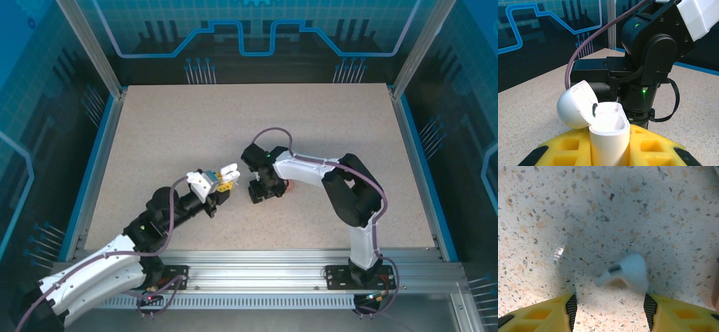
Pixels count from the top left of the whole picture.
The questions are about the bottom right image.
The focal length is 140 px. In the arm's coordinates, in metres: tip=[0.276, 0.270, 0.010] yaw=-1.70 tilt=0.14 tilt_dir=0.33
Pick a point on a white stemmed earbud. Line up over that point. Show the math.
White stemmed earbud: at (628, 270)
Going straight down, the gripper lands at: (611, 300)
Error right in the picture ≈ 0.010 m
Error up in the picture ≈ 0.025 m
Picture right, in the arm's axes = (cos(yaw), sin(yaw)) = (cos(-1.70), sin(-1.70)) = (-0.129, -0.992)
Picture up, in the arm's axes = (-sin(yaw), cos(yaw)) = (0.992, -0.129)
Move = error right × picture right + error up × picture up = 0.010 × (-0.129, -0.992) + 0.025 × (0.992, -0.129) = (0.024, -0.013) m
Goal = tip + move = (0.276, 0.270) + (0.024, -0.013) = (0.300, 0.257) m
Length of the move = √(0.024² + (-0.013)²) = 0.027 m
Lined up to begin with (within 0.02 m)? 0.027 ≥ 0.02, so no
